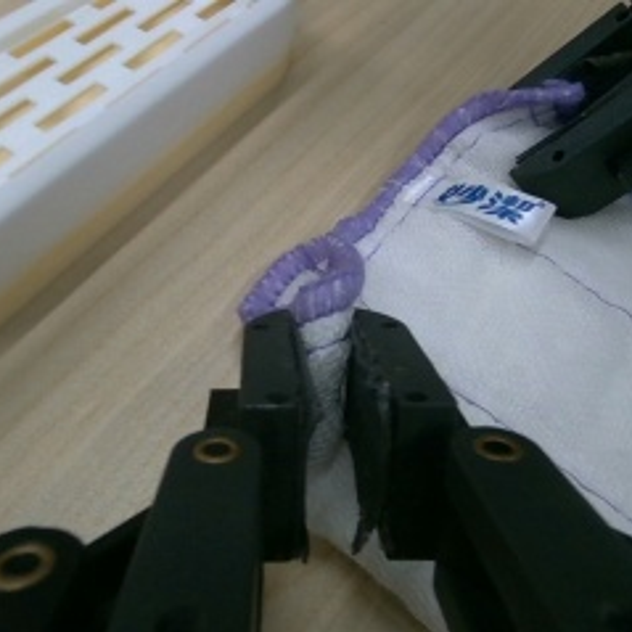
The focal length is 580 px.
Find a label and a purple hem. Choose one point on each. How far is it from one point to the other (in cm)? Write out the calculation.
Label: pixel (506, 212), depth ≈ 12.3 cm
Purple hem: pixel (326, 257), depth ≈ 12.4 cm
Gap in the image plane ≈ 4.0 cm
Depth gap = 12.4 − 12.3 = 0.1 cm
Total distance = √(gap in the image plane² + depth gap²) = √(4.0² + 0.1²) = 4.0 cm
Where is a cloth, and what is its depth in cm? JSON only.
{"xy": [630, 339], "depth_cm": 11.4}
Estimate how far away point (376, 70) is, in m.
0.184
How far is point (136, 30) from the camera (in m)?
0.164
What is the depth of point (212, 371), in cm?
12.2
